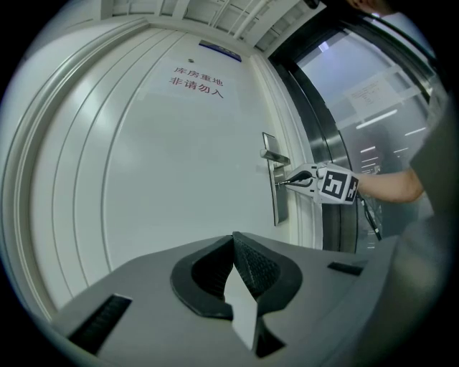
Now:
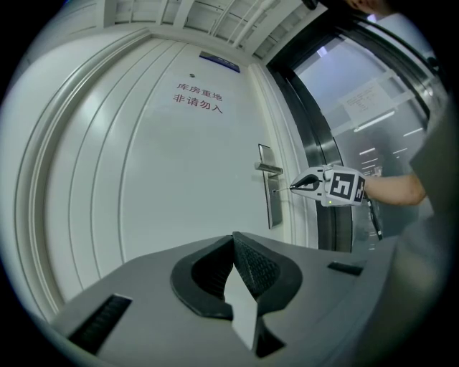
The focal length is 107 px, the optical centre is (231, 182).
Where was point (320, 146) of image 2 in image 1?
[326, 140]
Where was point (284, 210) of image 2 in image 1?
[290, 205]
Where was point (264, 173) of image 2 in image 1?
[269, 163]
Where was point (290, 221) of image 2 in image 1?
[296, 218]
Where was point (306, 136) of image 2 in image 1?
[311, 129]
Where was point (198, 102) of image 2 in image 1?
[196, 86]
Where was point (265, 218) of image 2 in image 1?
[271, 213]
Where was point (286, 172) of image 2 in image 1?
[292, 163]
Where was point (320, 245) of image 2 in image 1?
[325, 243]
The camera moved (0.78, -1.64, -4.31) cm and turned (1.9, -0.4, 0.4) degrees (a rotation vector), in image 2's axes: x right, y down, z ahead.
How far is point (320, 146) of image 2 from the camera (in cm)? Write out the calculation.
Same point in image 1: (326, 140)
Lens distortion: too large to triangulate
Estimated depth ≈ 60.3 cm
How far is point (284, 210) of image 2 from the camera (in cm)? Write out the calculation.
Same point in image 1: (290, 205)
Lens distortion: small
Corrected for the turn = (290, 205) rotated by (-1.9, 0.4, -0.4) degrees = (292, 208)
Parallax in x = 292 - 284 = 8 px, too small to triangulate
Estimated depth ≈ 40.4 cm
